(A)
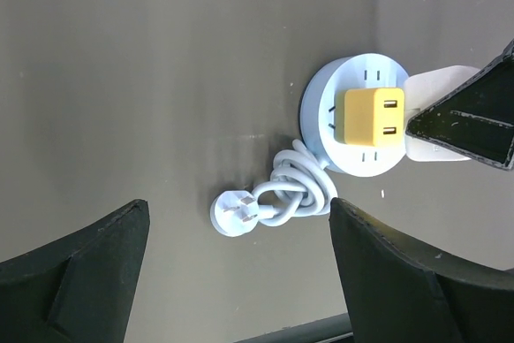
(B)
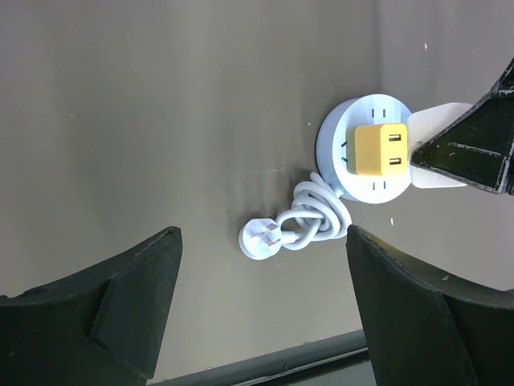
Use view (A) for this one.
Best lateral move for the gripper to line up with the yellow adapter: right.
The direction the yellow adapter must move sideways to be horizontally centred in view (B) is left.
